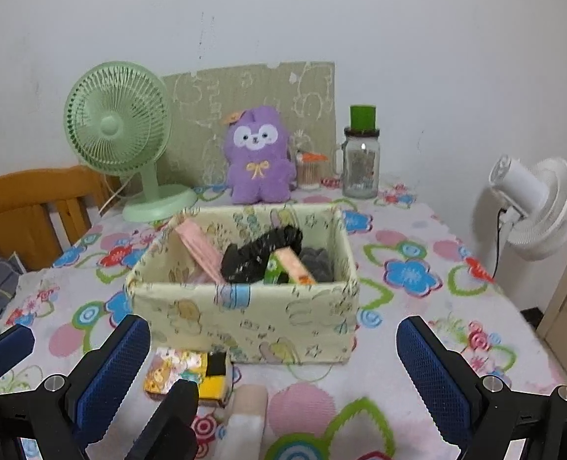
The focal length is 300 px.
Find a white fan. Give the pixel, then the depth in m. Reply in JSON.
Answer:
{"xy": [531, 205], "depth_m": 0.565}

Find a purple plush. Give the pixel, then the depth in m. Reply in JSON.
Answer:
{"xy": [257, 155], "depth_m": 0.583}

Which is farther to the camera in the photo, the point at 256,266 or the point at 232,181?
the point at 232,181

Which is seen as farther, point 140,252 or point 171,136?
point 171,136

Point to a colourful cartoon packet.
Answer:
(188,375)

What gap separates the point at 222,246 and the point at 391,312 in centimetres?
21.6

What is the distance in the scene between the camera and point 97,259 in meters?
0.447

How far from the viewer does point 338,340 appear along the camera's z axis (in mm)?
244

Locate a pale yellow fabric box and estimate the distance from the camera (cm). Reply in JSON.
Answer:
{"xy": [245, 313], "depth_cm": 22.9}

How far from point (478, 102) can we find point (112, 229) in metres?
0.932

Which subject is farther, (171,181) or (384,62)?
(171,181)

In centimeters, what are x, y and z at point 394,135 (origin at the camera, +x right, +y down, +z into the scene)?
(27.1, -23.0, 68.3)

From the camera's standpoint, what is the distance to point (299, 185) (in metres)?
0.662

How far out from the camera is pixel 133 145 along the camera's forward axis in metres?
0.465

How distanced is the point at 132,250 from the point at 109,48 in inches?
20.13

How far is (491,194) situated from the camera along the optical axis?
2.468 feet

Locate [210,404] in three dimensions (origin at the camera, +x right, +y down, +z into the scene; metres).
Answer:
(-0.062, 0.152, 0.228)

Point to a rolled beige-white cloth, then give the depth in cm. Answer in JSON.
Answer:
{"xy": [241, 437], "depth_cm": 19.0}

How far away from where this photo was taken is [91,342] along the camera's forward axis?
0.939 feet

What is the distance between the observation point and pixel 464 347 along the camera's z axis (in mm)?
259

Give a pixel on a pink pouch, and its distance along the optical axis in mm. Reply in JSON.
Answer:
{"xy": [199, 247], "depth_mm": 336}

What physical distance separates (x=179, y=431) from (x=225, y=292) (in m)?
0.142

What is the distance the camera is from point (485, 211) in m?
0.778
